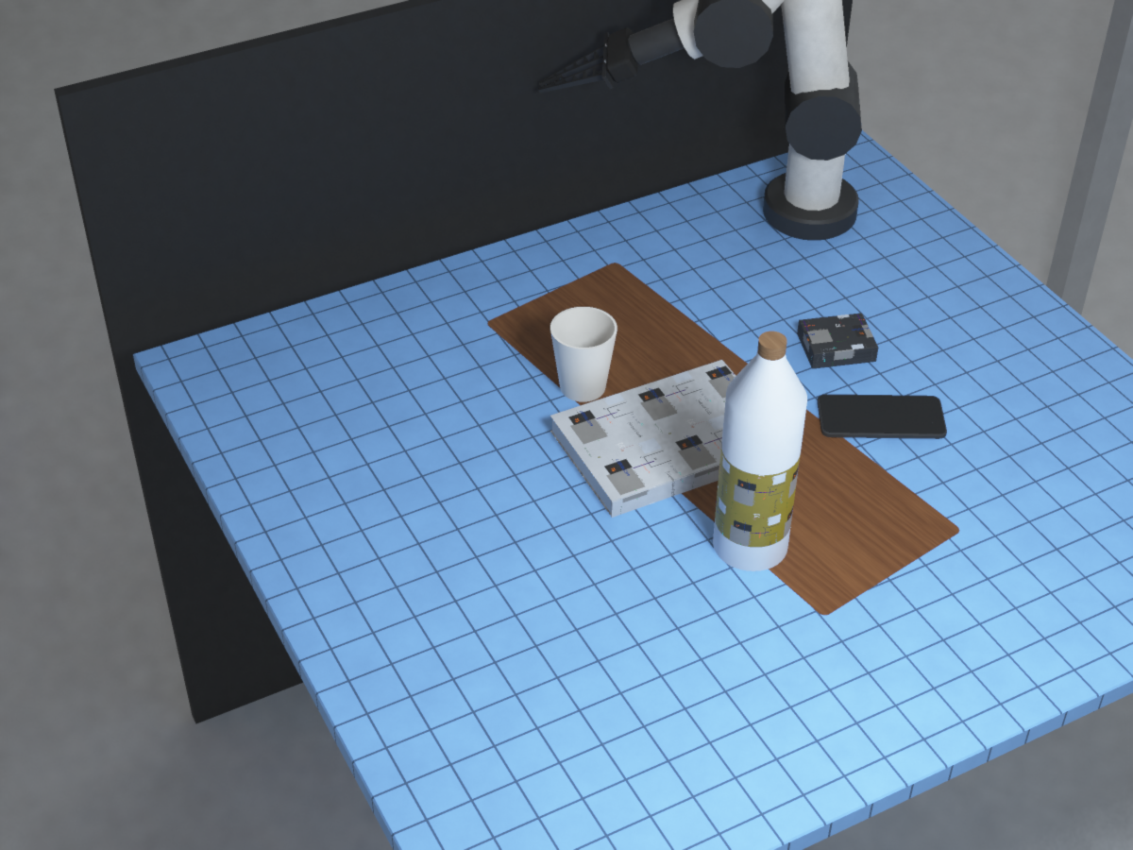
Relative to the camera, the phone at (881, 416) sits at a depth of 7.3 ft.
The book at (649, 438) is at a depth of 7.1 ft.
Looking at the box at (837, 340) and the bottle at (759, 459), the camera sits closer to the bottle.
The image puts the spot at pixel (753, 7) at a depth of 7.4 ft.
